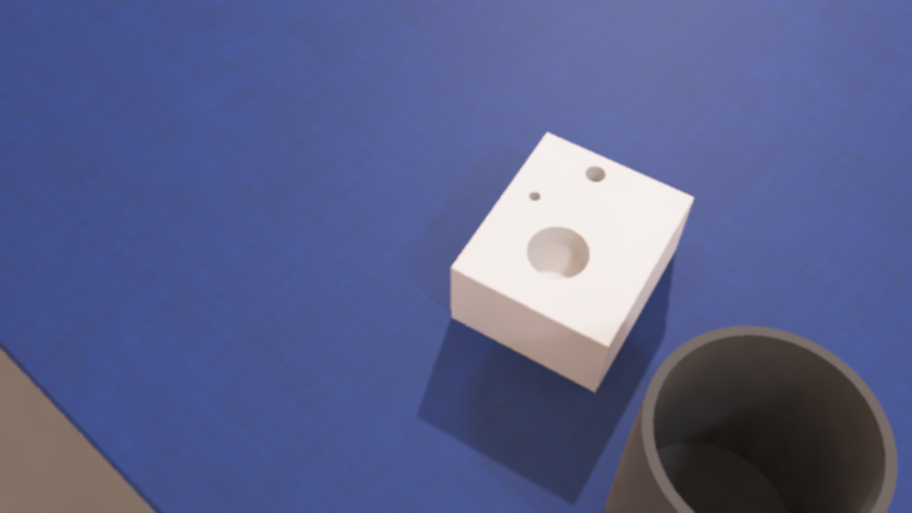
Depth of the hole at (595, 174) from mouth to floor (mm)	9
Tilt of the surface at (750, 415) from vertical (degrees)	1
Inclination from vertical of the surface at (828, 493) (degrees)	1
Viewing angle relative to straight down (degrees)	33
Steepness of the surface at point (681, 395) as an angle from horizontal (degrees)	90
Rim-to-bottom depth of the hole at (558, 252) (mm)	14
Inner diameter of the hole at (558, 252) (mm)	28
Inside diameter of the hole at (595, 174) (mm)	10
